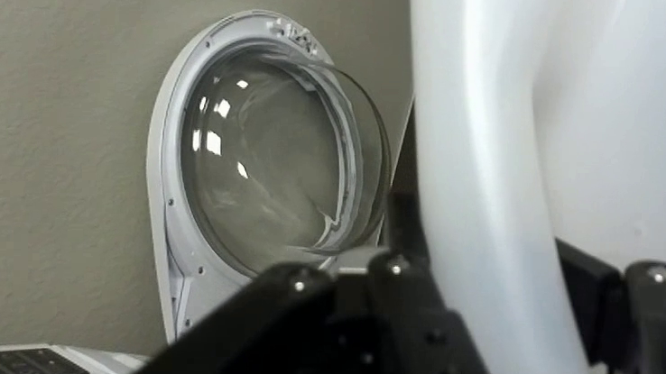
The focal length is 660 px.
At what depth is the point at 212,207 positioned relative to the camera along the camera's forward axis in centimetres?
94.1

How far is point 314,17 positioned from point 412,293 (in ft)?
3.540

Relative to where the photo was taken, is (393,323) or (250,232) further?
(250,232)

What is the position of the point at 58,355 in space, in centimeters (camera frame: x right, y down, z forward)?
(-30.0, 18.4, 72.5)

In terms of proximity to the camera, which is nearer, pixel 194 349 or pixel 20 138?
pixel 194 349

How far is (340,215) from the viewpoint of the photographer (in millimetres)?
1110

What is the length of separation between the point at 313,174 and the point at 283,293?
3.245 feet

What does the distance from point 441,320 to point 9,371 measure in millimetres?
657

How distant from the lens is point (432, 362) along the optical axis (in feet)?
0.301

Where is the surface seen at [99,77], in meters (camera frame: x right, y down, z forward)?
(-0.316, -0.149, 0.885)

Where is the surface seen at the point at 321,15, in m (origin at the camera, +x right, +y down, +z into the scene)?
(-0.020, -0.302, 1.155)

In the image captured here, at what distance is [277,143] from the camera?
3.495 ft

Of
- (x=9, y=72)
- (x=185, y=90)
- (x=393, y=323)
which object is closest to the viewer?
(x=393, y=323)

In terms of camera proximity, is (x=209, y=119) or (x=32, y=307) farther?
(x=209, y=119)

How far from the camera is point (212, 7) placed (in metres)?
1.002

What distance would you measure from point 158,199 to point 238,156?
15.8 centimetres

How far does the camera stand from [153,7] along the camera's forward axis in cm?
93.3

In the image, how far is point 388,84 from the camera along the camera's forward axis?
1288mm

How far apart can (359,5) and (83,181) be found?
2.000 feet

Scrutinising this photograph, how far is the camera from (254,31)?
102.2cm

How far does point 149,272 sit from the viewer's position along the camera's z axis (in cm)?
95.4

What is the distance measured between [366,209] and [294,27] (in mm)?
326

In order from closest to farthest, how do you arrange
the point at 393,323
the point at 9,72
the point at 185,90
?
1. the point at 393,323
2. the point at 9,72
3. the point at 185,90
